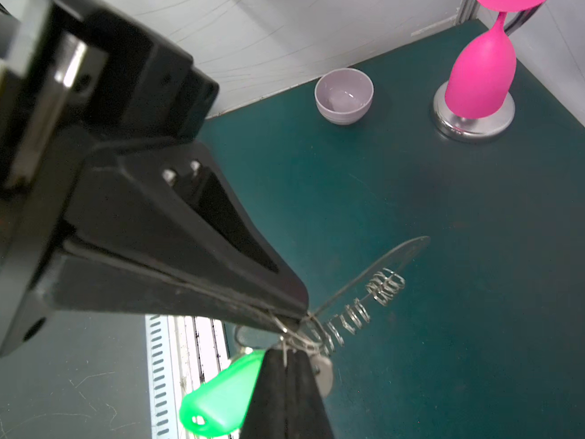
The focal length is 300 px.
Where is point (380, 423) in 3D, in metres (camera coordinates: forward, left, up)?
(0.437, -0.120, -0.258)

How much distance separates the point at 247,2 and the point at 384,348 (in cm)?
63.0

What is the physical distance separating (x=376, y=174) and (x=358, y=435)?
1.301 feet

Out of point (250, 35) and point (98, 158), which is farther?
point (250, 35)

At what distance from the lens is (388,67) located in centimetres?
70.1

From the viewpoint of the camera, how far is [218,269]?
103 mm

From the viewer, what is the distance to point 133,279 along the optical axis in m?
0.096

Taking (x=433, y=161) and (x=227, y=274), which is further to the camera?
(x=433, y=161)

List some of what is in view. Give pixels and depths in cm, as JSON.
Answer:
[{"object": "green mat", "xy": [490, 261], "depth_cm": 50.6}]

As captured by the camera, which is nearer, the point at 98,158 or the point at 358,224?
the point at 98,158

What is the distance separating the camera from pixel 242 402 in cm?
12.1

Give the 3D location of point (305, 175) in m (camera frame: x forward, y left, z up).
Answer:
(0.605, -0.028, 0.084)

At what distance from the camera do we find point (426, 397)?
0.444 m

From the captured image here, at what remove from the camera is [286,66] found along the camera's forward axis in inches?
27.98

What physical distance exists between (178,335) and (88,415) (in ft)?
0.546

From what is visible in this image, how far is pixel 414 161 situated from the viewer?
0.593 meters

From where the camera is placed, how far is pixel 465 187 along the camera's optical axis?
0.560 metres

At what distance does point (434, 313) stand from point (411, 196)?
0.626 ft
